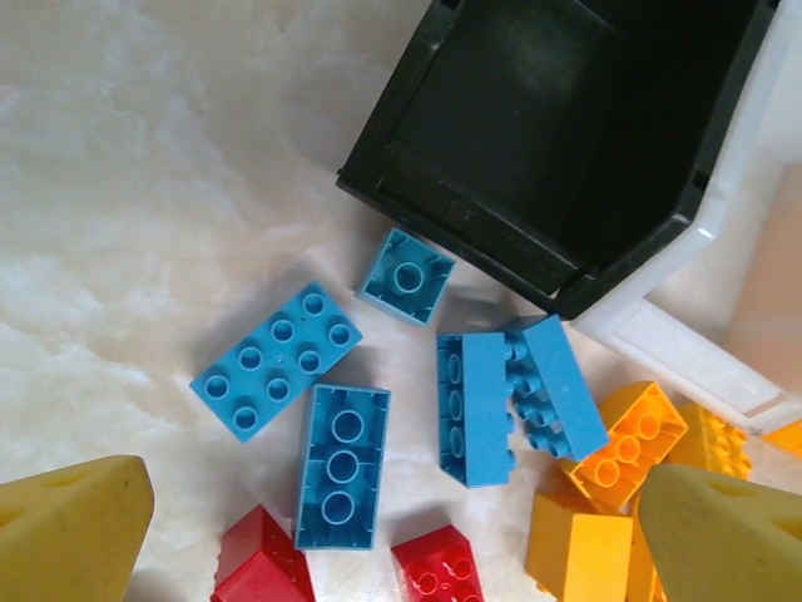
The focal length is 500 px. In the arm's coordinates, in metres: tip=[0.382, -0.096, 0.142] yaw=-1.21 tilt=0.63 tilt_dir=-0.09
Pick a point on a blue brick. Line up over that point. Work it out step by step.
Blue brick: pixel (280, 360)
Spot straight below the gripper: (311, 416)
Gap right in the picture ≈ -0.014 m
Gap up in the picture ≈ 0.023 m
Picture right, in the arm's axes = (cos(yaw), sin(yaw)) = (cos(-1.21), sin(-1.21)) = (0.353, -0.936)
Picture up, in the arm's axes = (-sin(yaw), cos(yaw)) = (0.936, 0.353)
Move = gap right × picture right + gap up × picture up = -0.014 × (0.353, -0.936) + 0.023 × (0.936, 0.353) = (0.017, 0.021) m
New position = tip + move = (0.382, -0.096) + (0.017, 0.021) = (0.399, -0.075) m
Length of the move = √(0.017² + 0.021²) = 0.027 m
Already lined up (within 0.02 m)? 0.027 ≥ 0.02, so no
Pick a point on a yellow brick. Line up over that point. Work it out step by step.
Yellow brick: pixel (578, 558)
Spot straight below the gripper: (311, 416)
Gap right in the picture ≈ 0.114 m
Gap up in the picture ≈ -0.061 m
Picture right, in the arm's axes = (cos(yaw), sin(yaw)) = (cos(-1.21), sin(-1.21)) = (0.353, -0.936)
Picture up, in the arm's axes = (-sin(yaw), cos(yaw)) = (0.936, 0.353)
Move = gap right × picture right + gap up × picture up = 0.114 × (0.353, -0.936) + (-0.061) × (0.936, 0.353) = (-0.017, -0.128) m
New position = tip + move = (0.382, -0.096) + (-0.017, -0.128) = (0.365, -0.224) m
Length of the move = √((-0.017)² + (-0.128)²) = 0.129 m
Already lined up (within 0.02 m)? 0.129 ≥ 0.02, so no
